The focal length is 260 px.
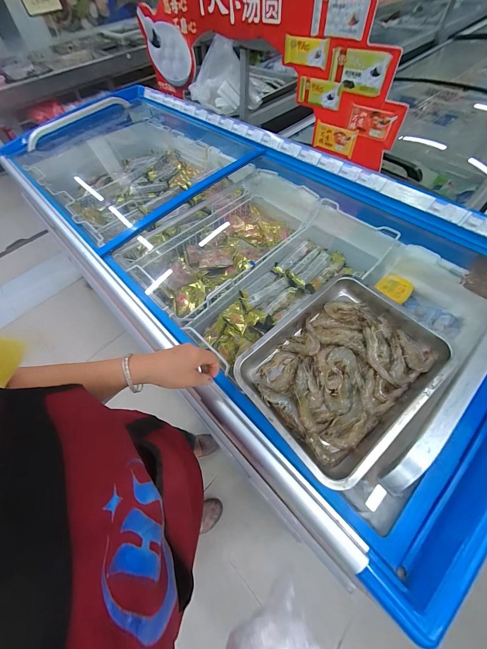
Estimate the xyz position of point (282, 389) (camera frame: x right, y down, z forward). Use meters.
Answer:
(0.074, 0.123, 0.553)

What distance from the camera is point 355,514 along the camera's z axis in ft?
1.588

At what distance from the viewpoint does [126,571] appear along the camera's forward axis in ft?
0.735

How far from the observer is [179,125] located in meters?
1.355

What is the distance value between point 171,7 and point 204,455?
1.922 metres

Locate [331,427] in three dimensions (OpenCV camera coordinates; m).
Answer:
(0.155, 0.177, 0.513)

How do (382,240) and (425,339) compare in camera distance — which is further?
(382,240)

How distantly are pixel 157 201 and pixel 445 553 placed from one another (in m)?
1.316

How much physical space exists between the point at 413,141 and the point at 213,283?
2002mm

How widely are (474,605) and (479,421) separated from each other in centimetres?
170.3

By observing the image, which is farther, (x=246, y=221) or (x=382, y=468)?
(x=246, y=221)

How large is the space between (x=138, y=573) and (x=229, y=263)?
82.8 cm

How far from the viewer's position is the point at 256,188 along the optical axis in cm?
110.4

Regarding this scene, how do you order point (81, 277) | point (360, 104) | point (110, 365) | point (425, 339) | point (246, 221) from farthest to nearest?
1. point (81, 277)
2. point (246, 221)
3. point (360, 104)
4. point (425, 339)
5. point (110, 365)

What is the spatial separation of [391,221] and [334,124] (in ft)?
1.264

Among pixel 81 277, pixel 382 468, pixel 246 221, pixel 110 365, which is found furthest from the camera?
pixel 81 277

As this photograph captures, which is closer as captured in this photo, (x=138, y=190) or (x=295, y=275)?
(x=295, y=275)

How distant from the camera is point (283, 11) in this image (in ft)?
2.735

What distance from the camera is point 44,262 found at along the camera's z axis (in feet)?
5.857

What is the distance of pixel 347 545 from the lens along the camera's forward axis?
1.427 feet

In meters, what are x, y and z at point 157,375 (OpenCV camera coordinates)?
(-0.135, 0.073, 0.402)

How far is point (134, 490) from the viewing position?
269mm

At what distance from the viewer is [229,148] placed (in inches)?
45.61
